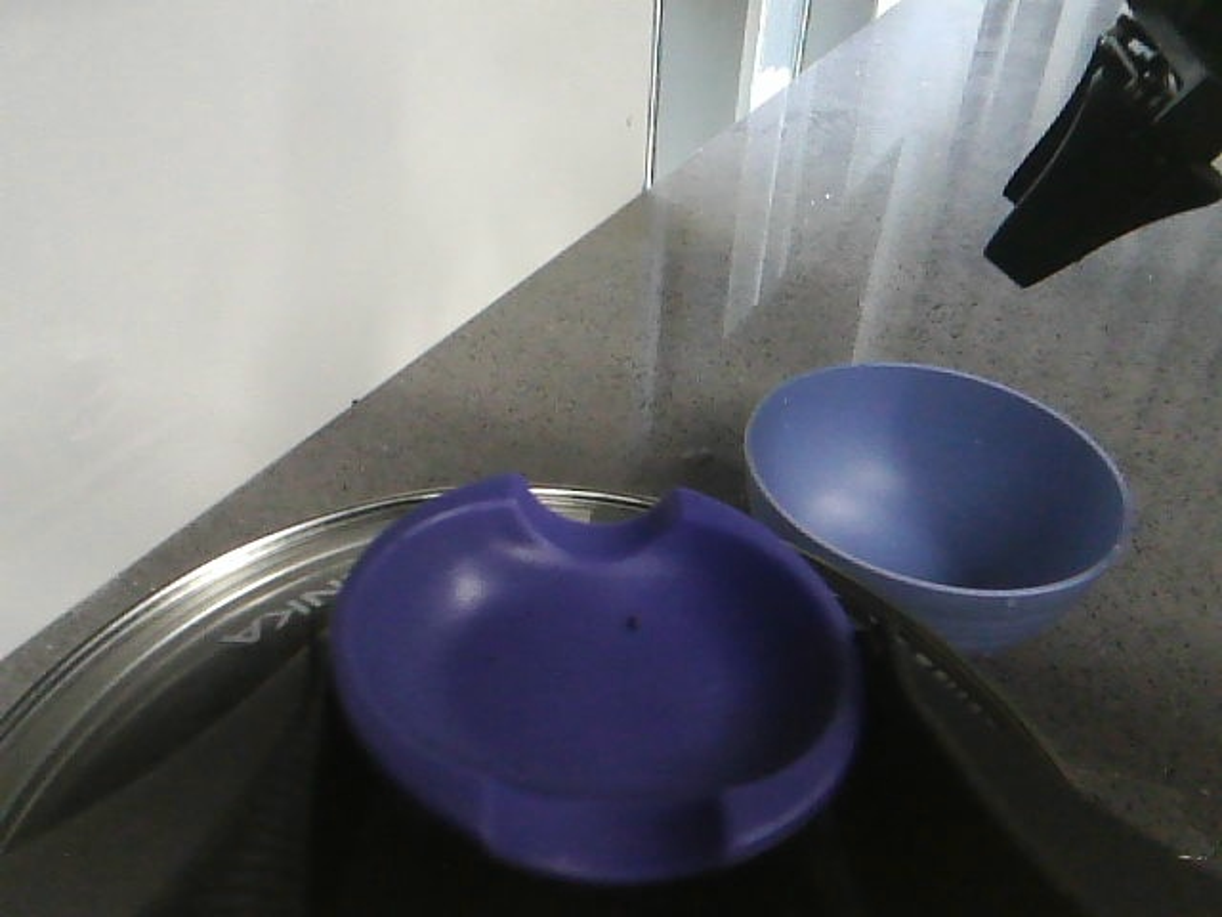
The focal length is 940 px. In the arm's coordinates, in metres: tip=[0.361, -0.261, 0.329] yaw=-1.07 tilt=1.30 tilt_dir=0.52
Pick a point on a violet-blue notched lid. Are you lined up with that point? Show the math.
Violet-blue notched lid: pixel (592, 686)
Going straight down, the gripper lands at: (608, 688)
Gap right in the picture: about -0.001 m
Gap up in the picture: about -0.003 m
Picture right, in the arm's axes = (cos(yaw), sin(yaw)) = (cos(-1.07), sin(-1.07)) = (0.480, -0.877)
Picture up, in the arm's axes = (-sin(yaw), cos(yaw)) = (0.877, 0.480)
Move = gap right * picture right + gap up * picture up = -0.001 * (0.480, -0.877) + (-0.003) * (0.877, 0.480) = (-0.003, -0.001) m
New position = tip + move = (0.361, -0.261) + (-0.003, -0.001) = (0.358, -0.262) m
Length of the move = sqrt((-0.003)^2 + (-0.001)^2) = 0.003 m
Lined up (within 0.02 m)? 0.003 < 0.02, so yes
